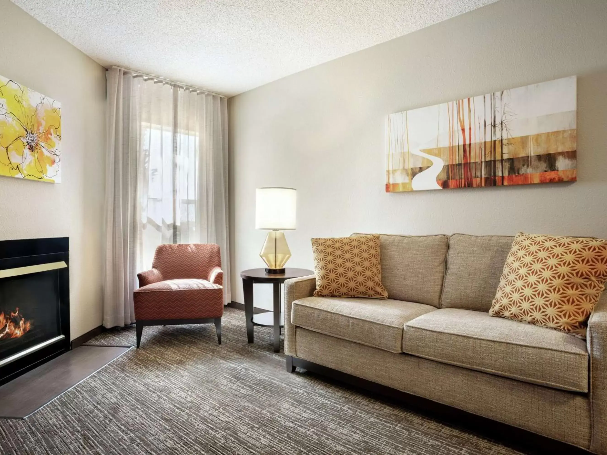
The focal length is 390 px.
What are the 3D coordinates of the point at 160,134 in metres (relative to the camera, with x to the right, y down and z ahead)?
(-1.48, -0.96, 3.97)

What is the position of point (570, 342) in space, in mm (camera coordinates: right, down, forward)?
(1161, 499, 1718)

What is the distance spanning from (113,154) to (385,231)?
8.59 feet

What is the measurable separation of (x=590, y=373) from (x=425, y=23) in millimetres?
2544

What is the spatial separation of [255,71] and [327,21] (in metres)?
1.15

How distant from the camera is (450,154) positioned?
9.41ft

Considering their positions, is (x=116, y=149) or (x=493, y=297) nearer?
(x=493, y=297)

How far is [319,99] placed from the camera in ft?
12.2

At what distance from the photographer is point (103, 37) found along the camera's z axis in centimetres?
309

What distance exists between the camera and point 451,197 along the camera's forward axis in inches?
115

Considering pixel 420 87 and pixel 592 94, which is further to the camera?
pixel 420 87

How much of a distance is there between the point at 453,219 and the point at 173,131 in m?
2.92

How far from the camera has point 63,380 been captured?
98.1 inches

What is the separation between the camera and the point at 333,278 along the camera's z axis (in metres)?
2.68

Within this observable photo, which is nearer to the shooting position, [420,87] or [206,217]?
[420,87]

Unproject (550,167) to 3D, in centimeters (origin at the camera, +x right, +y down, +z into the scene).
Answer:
(154, -38, 247)

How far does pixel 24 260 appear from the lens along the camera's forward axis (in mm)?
2677

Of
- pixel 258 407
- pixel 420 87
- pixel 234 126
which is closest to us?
pixel 258 407

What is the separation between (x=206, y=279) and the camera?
12.3ft

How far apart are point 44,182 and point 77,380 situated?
150 cm

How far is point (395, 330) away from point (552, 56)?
1.99 m

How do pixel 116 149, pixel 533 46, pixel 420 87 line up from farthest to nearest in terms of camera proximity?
pixel 116 149 → pixel 420 87 → pixel 533 46

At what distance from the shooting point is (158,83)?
13.0ft
